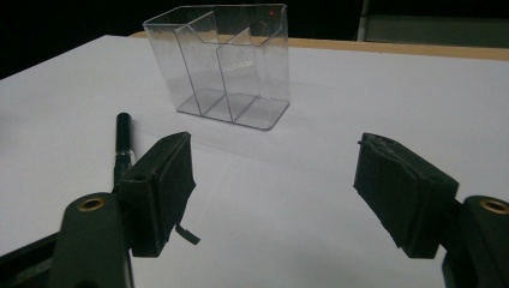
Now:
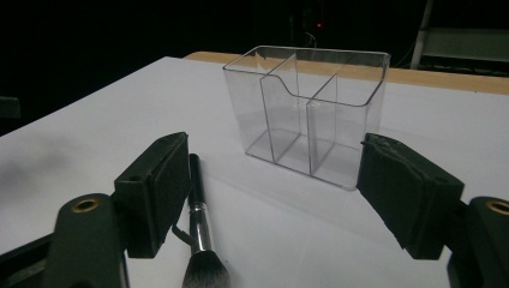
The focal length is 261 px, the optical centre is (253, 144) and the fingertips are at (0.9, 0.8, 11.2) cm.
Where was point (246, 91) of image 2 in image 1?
[168, 50]
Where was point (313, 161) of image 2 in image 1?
[235, 111]
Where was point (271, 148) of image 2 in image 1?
[198, 103]
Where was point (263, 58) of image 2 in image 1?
[185, 18]
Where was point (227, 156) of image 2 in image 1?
[159, 115]
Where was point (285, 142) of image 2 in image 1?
[212, 99]
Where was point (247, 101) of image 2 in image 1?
[172, 61]
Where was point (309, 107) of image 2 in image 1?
[219, 52]
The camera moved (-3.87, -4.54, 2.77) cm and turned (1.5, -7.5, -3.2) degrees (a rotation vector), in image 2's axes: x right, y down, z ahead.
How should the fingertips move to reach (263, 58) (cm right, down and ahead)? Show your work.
Same point in image 1: (185, 18)
Lens distortion: small
Without the rotation = (185, 18) rotated by (-1.5, 7.5, 3.2) degrees = (228, 27)
Disparity in x = 228 - 263 = -35 px
Pixels from centre = 228 - 253 = -25 px
Depth = (focal length * move right - pixels from centre * move ahead) / disparity = (261 * (-3.87) - (-25) * 2.77) / (-35) = (-1010.07 - (-69.25)) / (-35) = -940.82 / (-35) = 26.9 cm
Right of the camera = (x - centre x) * depth / focal length = (263 - 253) * 26.9 / 261 = 1.0 cm
Down from the camera = (y - centre y) * depth / focal length = (58 - 144) * 26.9 / 261 = -8.9 cm
Offset = (right, down, depth) - fingertips = (1.0, -8.9, 26.9) - (0.9, 0.8, 11.2) = (0.1, -9.7, 15.7) cm
Between the fingers? no
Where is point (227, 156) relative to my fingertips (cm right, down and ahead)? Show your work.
Same point in image 1: (159, 115)
Lens distortion: small
Without the rotation = (159, 115) rotated by (-1.5, 7.5, 3.2) degrees = (198, 119)
Disparity in y = 119 - 156 = -37 px
Pixels from centre = 119 - 144 = -25 px
Depth = (focal length * move down - pixels from centre * move ahead) / disparity = (261 * (-4.54) - (-25) * 2.77) / (-37) = (-1184.94 - (-69.25)) / (-37) = -1115.69 / (-37) = 30.2 cm
Right of the camera = (x - centre x) * depth / focal length = (227 - 253) * 30.2 / 261 = -3.0 cm
Down from the camera = (y - centre y) * depth / focal length = (156 - 144) * 30.2 / 261 = 1.4 cm
Offset = (right, down, depth) - fingertips = (-3.0, 1.4, 30.2) - (0.9, 0.8, 11.2) = (-3.9, 0.6, 19.0) cm
Between the fingers? no
